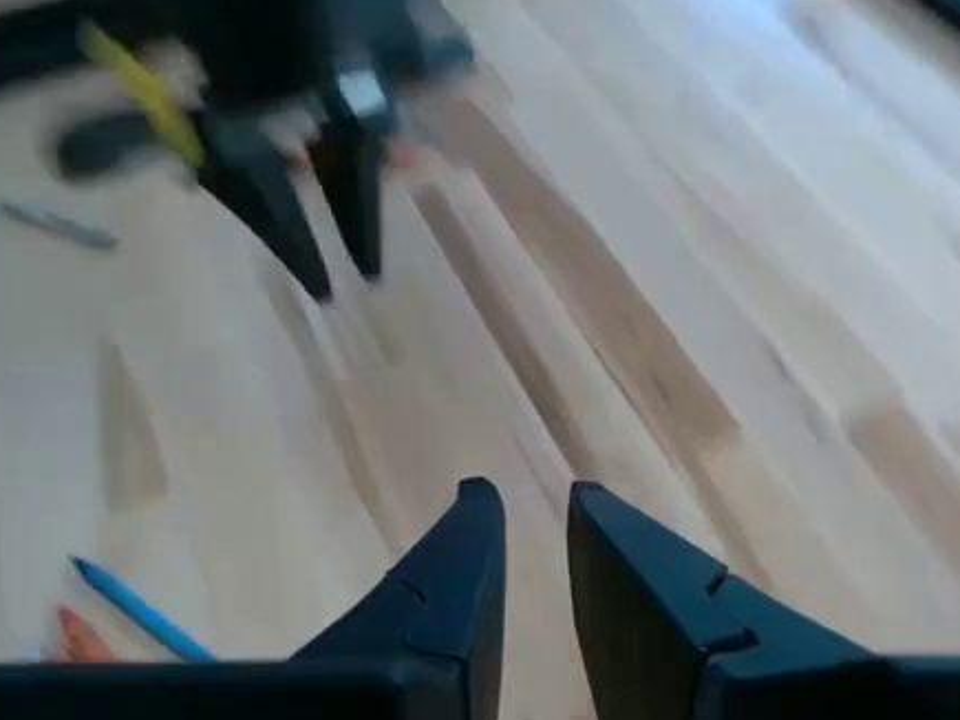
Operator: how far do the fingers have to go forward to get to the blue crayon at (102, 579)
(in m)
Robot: 0.178
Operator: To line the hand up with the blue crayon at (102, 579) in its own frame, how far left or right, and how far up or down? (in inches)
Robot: 7.2 to the left; 5.5 down
